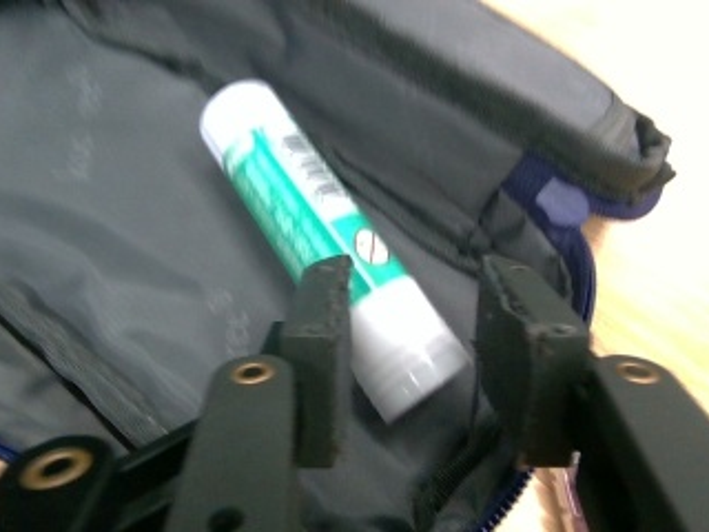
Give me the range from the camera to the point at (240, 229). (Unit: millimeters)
142 millimeters
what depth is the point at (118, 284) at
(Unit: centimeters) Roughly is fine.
13 centimeters
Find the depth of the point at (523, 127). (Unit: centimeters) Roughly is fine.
12 centimeters
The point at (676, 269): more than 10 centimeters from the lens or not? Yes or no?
yes
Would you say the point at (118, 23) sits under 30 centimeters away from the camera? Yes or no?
yes
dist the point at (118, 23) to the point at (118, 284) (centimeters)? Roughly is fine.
10 centimeters
